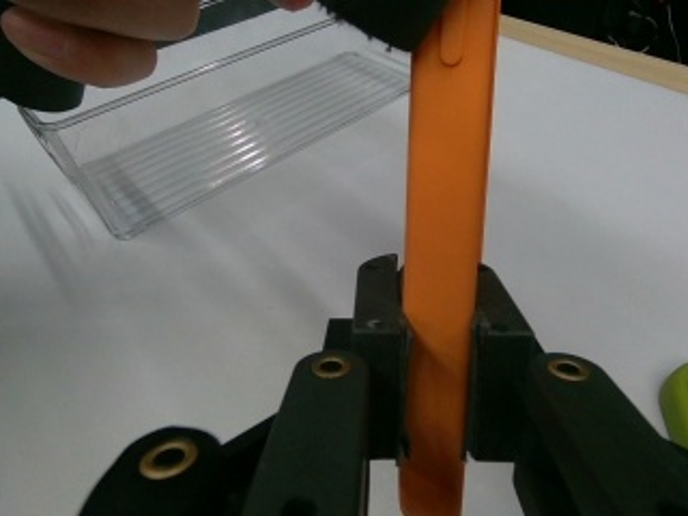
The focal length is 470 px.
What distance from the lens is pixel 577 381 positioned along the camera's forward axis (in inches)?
2.49

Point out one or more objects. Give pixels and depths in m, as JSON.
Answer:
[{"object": "tray", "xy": [220, 119], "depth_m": 0.360}]

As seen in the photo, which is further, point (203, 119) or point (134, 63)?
point (203, 119)

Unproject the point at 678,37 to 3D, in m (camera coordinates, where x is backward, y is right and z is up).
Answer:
(-1.306, 0.988, 0.653)

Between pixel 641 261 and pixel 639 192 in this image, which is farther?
pixel 639 192

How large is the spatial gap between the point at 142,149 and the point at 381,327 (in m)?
0.32

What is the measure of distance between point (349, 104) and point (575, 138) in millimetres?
163

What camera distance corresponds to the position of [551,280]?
0.714 ft

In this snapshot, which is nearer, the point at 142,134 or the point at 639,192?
the point at 639,192

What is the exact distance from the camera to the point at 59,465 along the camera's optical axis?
0.608ft

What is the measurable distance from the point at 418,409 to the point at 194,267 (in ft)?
0.64

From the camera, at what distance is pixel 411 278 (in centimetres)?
7.6

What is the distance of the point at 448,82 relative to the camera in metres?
0.07

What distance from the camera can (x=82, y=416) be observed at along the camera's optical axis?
7.83 inches

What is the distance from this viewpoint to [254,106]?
369 mm

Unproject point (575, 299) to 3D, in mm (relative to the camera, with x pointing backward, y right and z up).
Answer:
(-208, 107, -19)

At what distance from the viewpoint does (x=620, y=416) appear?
56 millimetres

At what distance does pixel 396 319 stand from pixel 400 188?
8.30 inches
